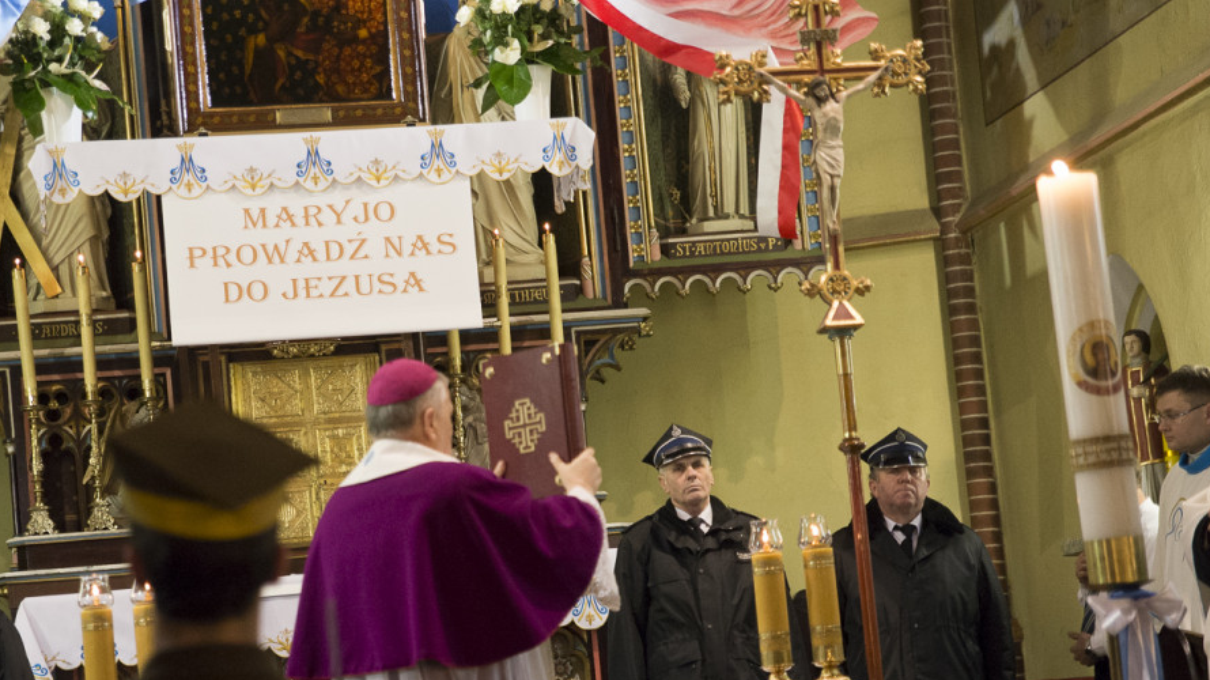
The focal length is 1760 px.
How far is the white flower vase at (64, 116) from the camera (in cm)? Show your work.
Endpoints: (55, 87), (55, 145)
True span ≈ 24.0 cm
Apparent span = 145 - 87 = 58 px
Distance from the camera = focal length × true span / apparent span = 1760 × 24.0 / 58 = 728.3 cm
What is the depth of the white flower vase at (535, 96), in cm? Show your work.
Endpoints: (534, 64), (531, 120)
True span ≈ 24.0 cm
Apparent span = √((534 - 531)² + (120 - 64)²) = 56 px
Distance from the camera = focal length × true span / apparent span = 1760 × 24.0 / 56 = 754.3 cm
